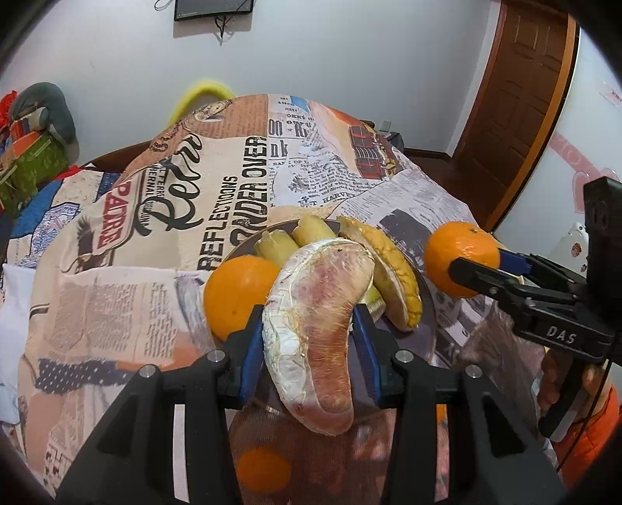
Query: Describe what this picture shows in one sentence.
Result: A black gripper with blue pads holds a partly peeled citrus piece above a plate of fruit on a newspaper-print cloth, while another gripper on the right holds an orange fruit.
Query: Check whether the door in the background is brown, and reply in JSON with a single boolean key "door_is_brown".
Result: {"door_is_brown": true}
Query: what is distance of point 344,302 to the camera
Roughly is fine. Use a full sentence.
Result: From the lens, point 344,302 is about 11cm away.
